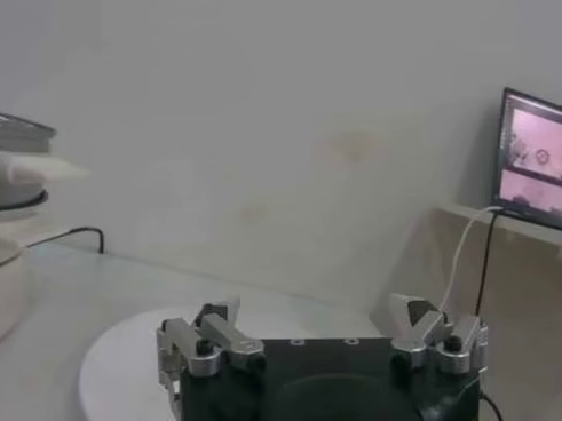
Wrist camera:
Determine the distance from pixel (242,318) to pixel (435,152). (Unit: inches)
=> Best guess: 19.1 inches.
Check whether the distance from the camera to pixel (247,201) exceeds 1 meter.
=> No.
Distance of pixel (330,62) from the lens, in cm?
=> 69.5 centimeters.
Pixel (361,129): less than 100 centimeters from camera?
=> Yes.
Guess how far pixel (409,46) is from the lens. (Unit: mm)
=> It's 703 millimeters away.
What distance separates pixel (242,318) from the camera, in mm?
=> Its depth is about 589 millimeters.
